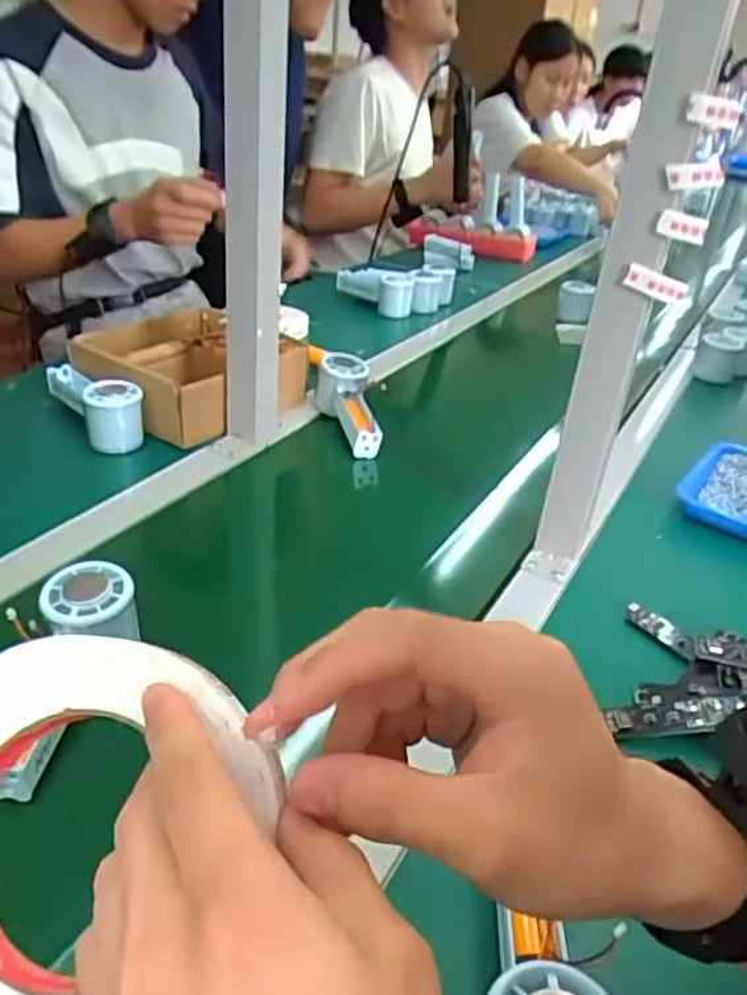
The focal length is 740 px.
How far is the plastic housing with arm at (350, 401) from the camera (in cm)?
84.0
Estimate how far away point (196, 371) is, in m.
0.797
